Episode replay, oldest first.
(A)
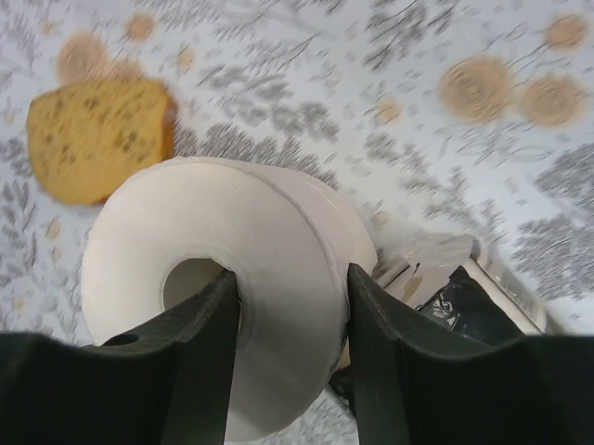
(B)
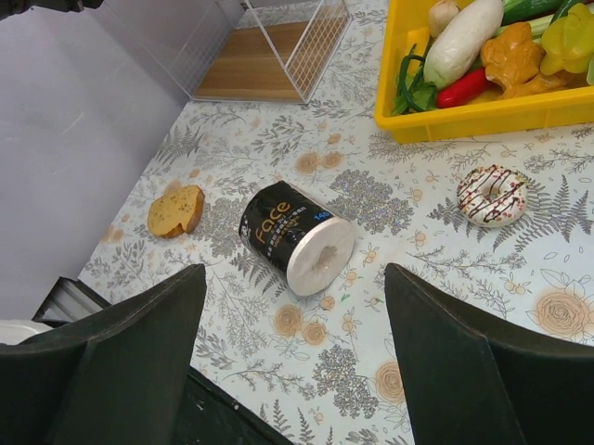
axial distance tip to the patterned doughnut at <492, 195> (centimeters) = 19.1
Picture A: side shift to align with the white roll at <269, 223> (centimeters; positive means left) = 0.8
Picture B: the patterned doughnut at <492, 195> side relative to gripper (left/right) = right
